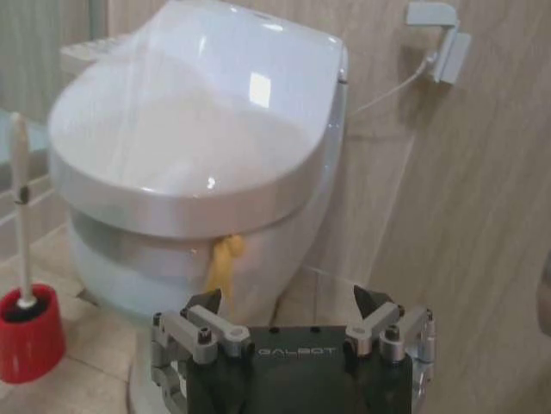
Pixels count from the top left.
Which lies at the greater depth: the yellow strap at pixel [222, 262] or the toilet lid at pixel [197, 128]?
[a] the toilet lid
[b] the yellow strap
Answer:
a
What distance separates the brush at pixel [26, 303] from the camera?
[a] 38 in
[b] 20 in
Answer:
b
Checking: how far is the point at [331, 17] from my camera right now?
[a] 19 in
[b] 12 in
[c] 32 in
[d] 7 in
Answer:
c
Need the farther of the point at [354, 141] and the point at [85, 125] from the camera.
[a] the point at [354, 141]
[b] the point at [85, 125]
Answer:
a
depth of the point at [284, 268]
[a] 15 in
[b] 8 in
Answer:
a
